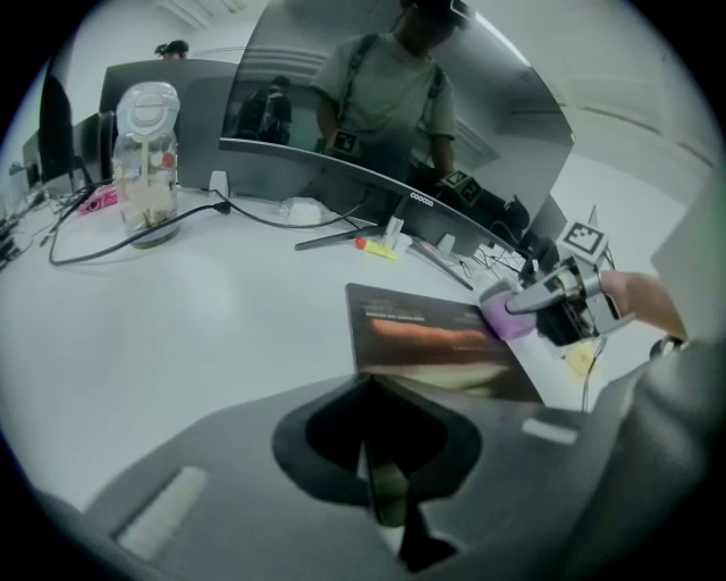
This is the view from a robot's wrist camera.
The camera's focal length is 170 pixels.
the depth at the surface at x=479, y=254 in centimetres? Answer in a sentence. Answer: It's roughly 62.3cm from the lens.
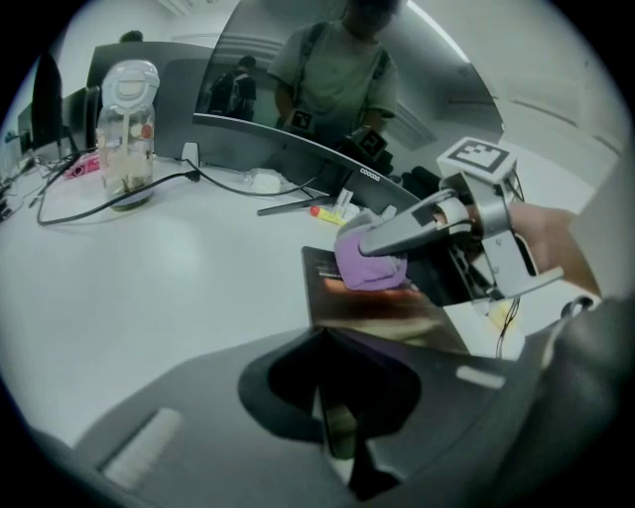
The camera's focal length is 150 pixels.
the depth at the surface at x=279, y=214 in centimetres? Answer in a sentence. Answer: It's roughly 23.2cm from the lens.
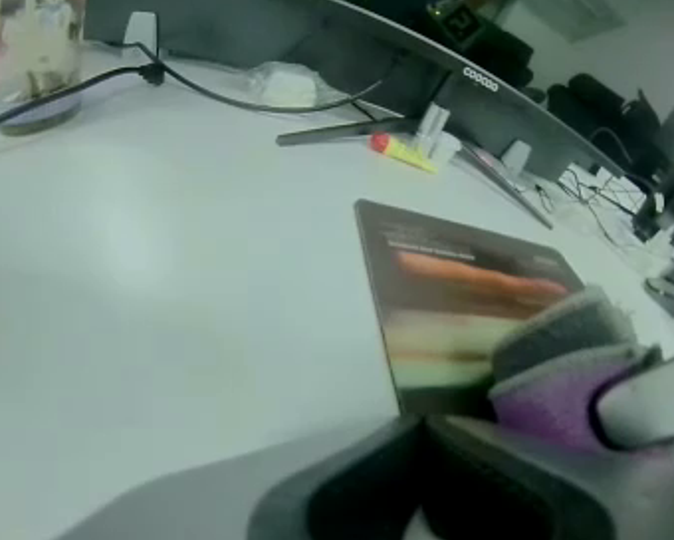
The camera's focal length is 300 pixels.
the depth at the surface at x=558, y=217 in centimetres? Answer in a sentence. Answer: It's roughly 35.4cm from the lens.
